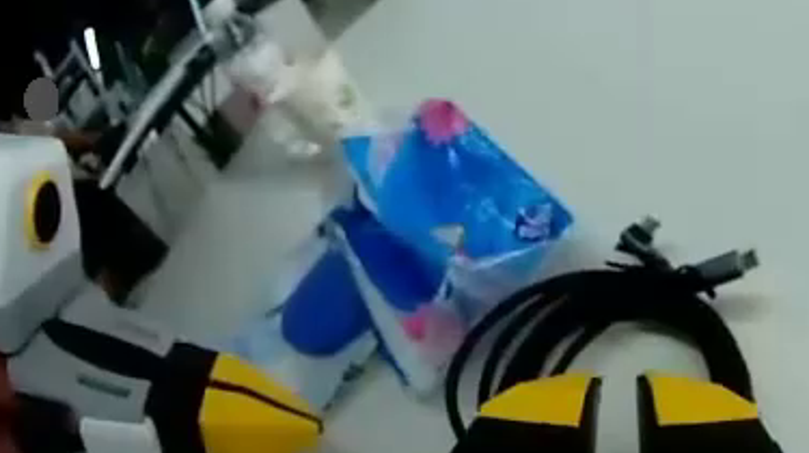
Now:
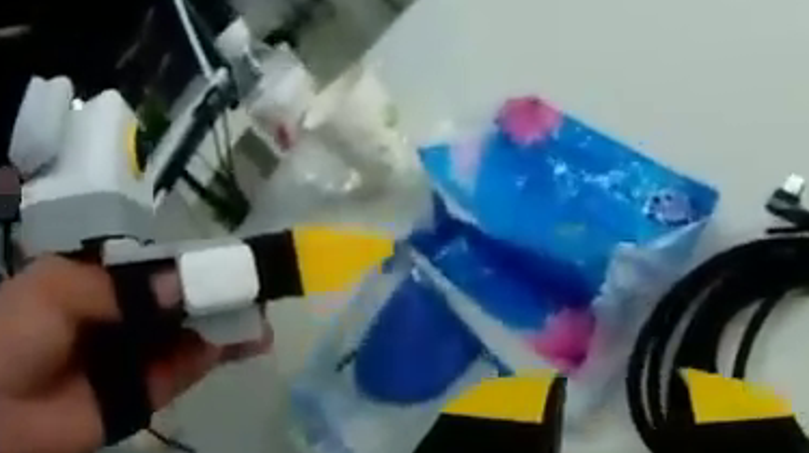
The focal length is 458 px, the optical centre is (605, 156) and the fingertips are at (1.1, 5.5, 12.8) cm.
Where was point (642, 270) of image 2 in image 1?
[479, 279]
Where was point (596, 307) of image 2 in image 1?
[436, 305]
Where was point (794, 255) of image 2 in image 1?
[626, 291]
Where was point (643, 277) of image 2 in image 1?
[481, 285]
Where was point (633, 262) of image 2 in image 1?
[468, 272]
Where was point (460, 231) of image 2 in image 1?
[369, 216]
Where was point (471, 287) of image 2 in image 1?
[372, 266]
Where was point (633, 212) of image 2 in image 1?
[499, 224]
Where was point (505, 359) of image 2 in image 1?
[385, 334]
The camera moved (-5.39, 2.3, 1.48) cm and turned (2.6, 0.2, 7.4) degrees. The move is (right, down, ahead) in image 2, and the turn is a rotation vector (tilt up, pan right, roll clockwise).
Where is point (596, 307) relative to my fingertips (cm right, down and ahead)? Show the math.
Same point in image 1: (436, 305)
Lens distortion: too large to triangulate
Depth by eye: about 14.1 cm
Right of the camera: about -0.3 cm
Down from the camera: about 4.9 cm
From the fingertips = (right, down, depth) - fingertips = (-0.3, 4.9, 14.1) - (1.1, 5.5, 12.8) = (-1.4, -0.6, 1.3) cm
Would closing now pinch that exact spot? maybe
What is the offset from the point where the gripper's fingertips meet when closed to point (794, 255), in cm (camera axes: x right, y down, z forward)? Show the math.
Same point in image 1: (626, 291)
Lens distortion: too large to triangulate
Depth by eye: about 15.4 cm
Right of the camera: about 6.9 cm
Down from the camera: about 3.6 cm
From the fingertips = (right, down, depth) - fingertips = (6.9, 3.6, 15.4) - (1.1, 5.5, 12.8) = (5.8, -1.9, 2.6) cm
Would closing now pinch that exact spot? no
